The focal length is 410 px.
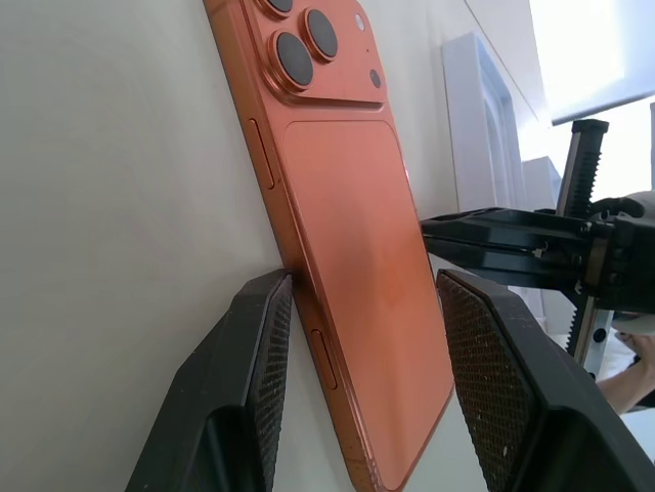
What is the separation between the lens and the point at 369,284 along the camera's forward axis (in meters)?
0.123

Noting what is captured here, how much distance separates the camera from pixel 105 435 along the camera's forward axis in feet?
0.231

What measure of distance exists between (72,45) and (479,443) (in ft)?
0.354

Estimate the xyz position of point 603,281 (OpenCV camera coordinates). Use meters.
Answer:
(0.107, 0.013, 0.155)

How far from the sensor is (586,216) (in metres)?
0.185

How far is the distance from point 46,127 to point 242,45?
49 millimetres

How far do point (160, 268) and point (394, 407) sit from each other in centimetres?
8.4

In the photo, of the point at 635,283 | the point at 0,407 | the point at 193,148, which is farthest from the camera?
the point at 635,283

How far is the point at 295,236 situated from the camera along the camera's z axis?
0.335 ft

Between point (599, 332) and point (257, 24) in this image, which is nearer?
point (257, 24)

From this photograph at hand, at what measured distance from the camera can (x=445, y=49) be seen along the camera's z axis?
26.9 centimetres

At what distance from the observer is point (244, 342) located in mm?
69

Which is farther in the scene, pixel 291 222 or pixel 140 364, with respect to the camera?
pixel 291 222

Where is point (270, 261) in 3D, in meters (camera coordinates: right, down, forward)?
(-0.015, 0.004, 0.106)

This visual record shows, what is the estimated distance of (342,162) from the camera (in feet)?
0.398

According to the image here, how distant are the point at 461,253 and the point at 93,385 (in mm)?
135

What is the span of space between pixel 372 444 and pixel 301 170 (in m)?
0.078

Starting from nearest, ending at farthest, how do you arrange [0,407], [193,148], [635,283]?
[0,407], [193,148], [635,283]

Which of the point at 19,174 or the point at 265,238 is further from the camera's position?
the point at 265,238

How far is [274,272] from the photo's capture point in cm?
10.4

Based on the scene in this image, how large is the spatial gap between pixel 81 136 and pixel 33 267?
0.084ft

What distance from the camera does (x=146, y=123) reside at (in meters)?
0.084

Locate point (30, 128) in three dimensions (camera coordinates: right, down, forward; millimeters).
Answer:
(-50, -20, 67)
